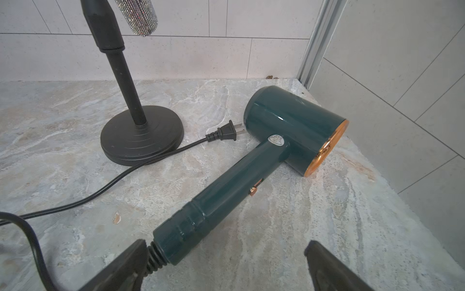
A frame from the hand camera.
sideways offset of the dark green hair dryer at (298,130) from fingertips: right: 8.2 centimetres
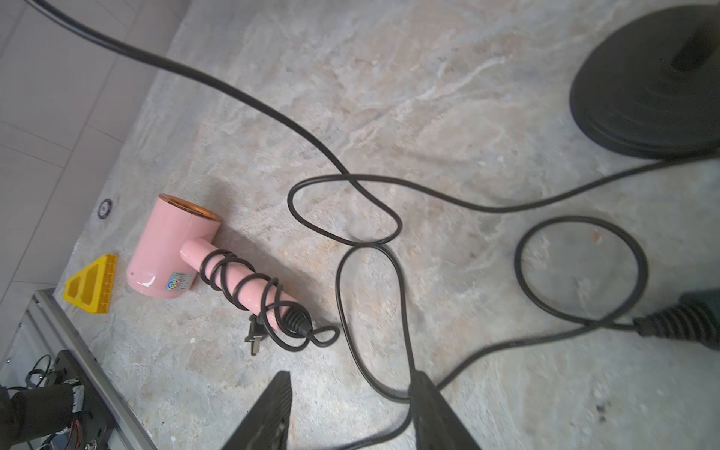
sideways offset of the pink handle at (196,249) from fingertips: left: 18.9 centimetres
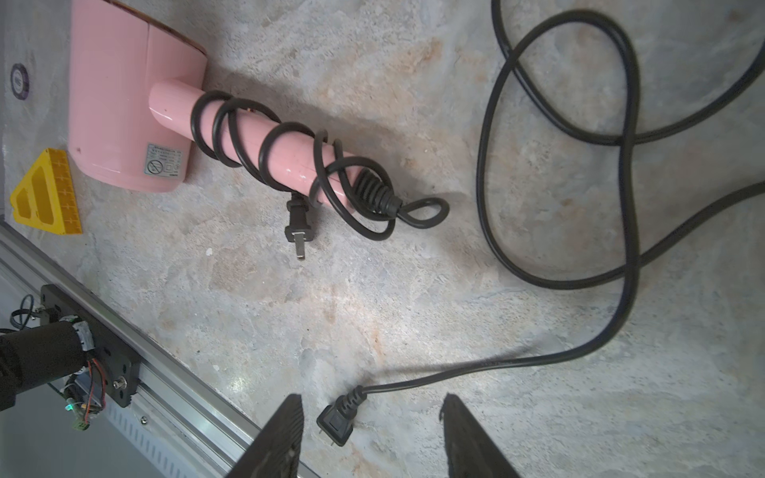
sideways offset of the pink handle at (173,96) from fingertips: left: 14.1 centimetres
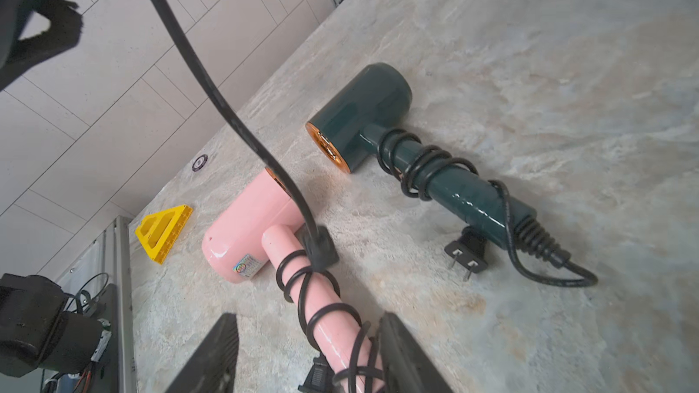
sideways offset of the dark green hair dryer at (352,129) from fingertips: right: 4.8 centimetres
